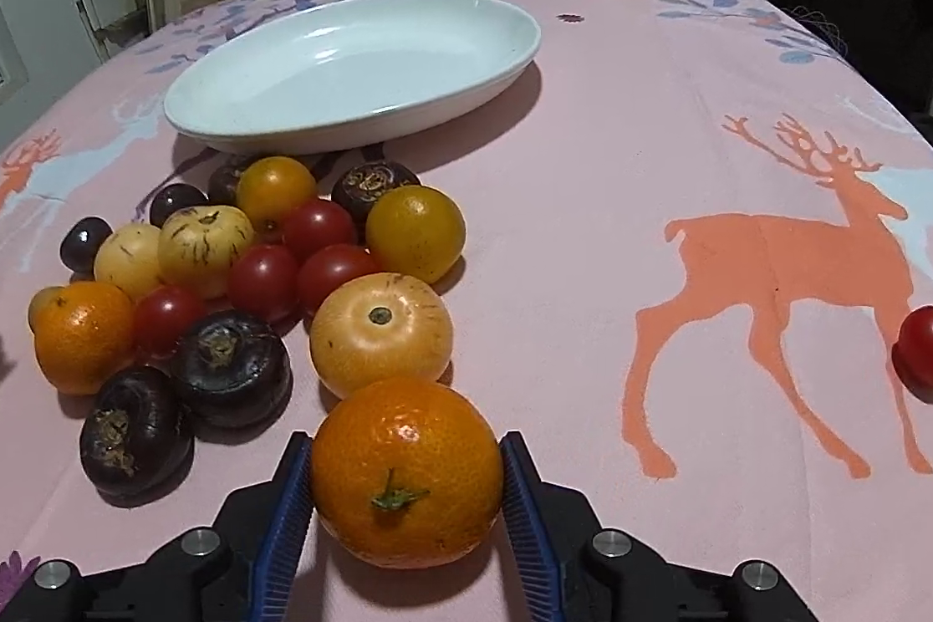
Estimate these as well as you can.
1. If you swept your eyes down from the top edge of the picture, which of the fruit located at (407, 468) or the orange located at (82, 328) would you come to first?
The orange
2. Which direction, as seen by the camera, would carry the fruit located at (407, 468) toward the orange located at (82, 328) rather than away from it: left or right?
Left
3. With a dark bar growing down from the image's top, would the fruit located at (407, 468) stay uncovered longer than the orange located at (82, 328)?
Yes
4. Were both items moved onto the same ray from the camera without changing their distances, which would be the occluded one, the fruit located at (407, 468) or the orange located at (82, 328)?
The orange
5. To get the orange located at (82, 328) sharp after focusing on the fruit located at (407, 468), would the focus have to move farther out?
Yes
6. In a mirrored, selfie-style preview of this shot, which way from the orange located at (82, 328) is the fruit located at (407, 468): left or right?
Left
